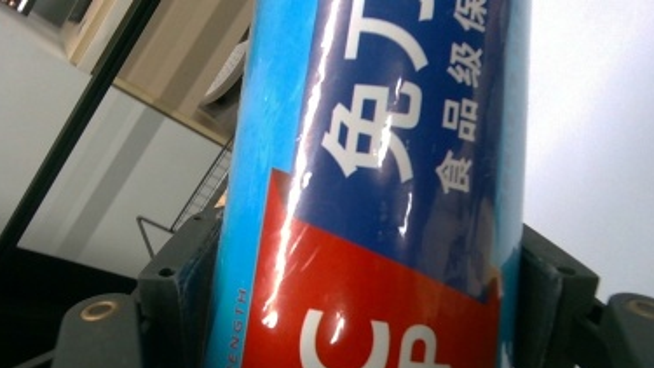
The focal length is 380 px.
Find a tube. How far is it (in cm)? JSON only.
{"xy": [375, 199], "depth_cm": 6.0}
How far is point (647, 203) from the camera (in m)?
0.221
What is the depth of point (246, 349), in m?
0.064
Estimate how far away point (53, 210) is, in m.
1.247
